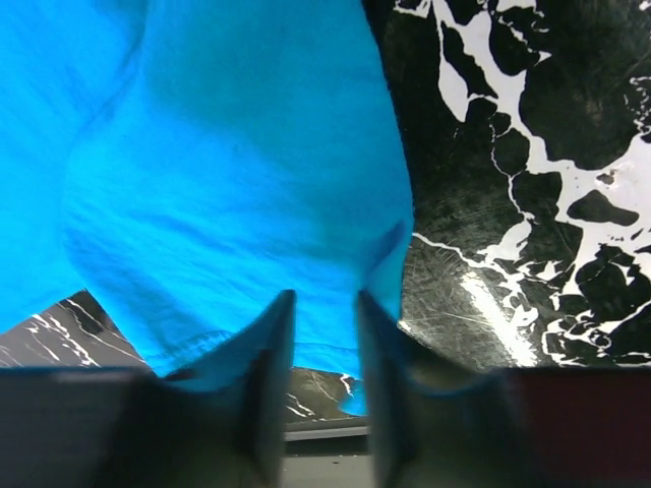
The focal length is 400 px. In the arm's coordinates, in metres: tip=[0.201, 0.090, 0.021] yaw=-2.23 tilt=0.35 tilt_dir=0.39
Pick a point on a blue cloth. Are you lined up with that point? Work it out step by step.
Blue cloth: at (201, 160)
Where the gripper would land: (334, 279)
Gap right in the picture: about -0.042 m
Gap up in the picture: about 0.050 m
Picture right, in the arm's axes = (cos(yaw), sin(yaw)) = (cos(-2.23), sin(-2.23)) = (-0.612, -0.790)
Picture up, in the arm's axes = (-sin(yaw), cos(yaw)) = (0.790, -0.612)
Move = gap right * picture right + gap up * picture up = -0.042 * (-0.612, -0.790) + 0.050 * (0.790, -0.612) = (0.065, 0.003) m
New position = tip + move = (0.201, 0.090) + (0.065, 0.003) = (0.266, 0.093) m
Distance to move = sqrt(0.065^2 + 0.003^2) = 0.065 m
Lined up (within 0.02 m)? 0.065 >= 0.02, so no
